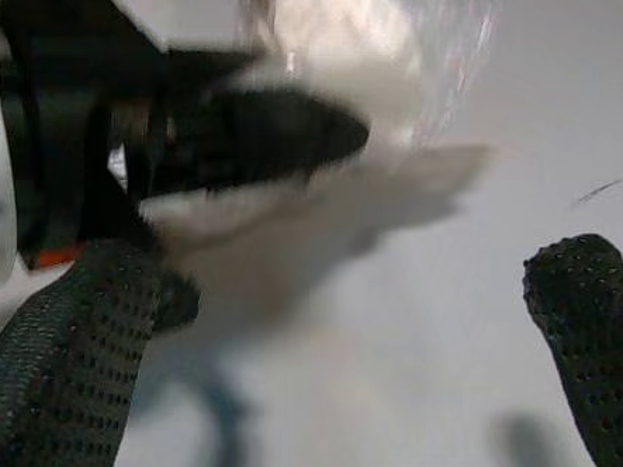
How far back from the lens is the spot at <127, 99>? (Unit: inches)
About 5.1 in.

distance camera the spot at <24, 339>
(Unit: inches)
About 2.7 in.

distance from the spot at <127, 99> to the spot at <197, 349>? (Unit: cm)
About 8.2 cm.

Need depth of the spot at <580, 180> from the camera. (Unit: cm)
About 23.8 cm.

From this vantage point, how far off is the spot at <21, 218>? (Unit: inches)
About 4.7 in.

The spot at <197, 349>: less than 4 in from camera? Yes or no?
No.

